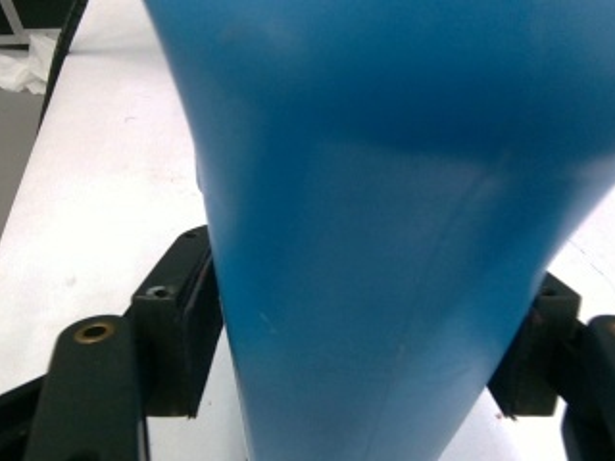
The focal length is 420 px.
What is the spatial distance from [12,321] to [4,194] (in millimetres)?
1224

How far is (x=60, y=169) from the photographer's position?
257mm

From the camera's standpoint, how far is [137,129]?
29.0cm

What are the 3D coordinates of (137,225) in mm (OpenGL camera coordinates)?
(-93, 3, -226)

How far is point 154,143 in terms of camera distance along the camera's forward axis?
11.01 inches

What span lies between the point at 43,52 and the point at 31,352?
1819mm

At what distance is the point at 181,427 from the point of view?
0.156 meters

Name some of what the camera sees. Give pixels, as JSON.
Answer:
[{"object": "blue bottle", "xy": [369, 239]}]

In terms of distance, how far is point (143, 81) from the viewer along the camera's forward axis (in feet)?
1.106

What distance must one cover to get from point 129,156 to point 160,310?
0.228m

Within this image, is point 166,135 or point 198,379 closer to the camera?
point 198,379

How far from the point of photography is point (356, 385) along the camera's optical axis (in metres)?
0.067

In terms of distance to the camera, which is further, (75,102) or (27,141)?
(27,141)

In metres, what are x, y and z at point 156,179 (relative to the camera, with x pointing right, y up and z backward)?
(-0.093, 0.031, -0.254)

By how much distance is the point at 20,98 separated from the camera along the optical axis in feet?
4.942

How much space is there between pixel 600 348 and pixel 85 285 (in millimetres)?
202

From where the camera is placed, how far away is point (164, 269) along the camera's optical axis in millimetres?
80

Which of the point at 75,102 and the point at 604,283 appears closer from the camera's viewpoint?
the point at 604,283
